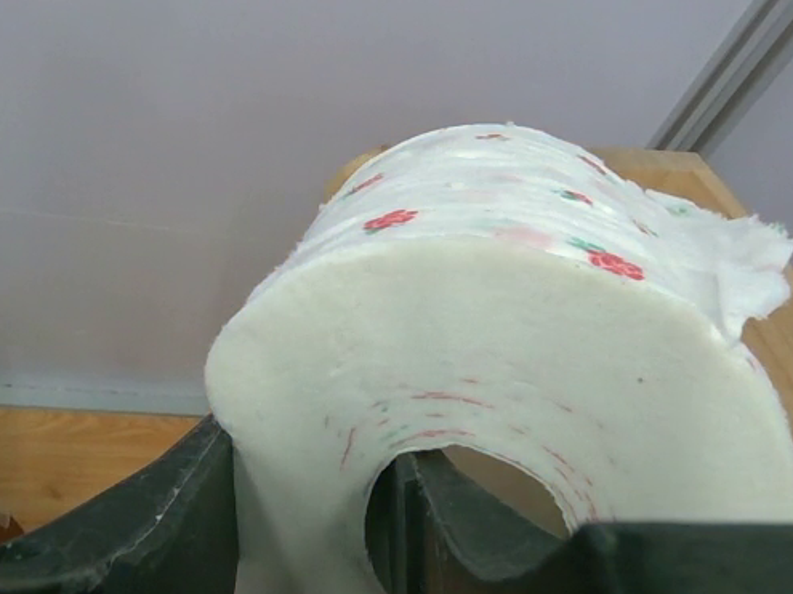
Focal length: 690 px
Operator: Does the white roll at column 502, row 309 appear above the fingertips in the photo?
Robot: Yes.
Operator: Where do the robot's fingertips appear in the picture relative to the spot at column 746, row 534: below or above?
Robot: The robot's fingertips appear above the spot at column 746, row 534 in the picture.
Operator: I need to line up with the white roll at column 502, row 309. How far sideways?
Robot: Approximately 29 mm to the right.
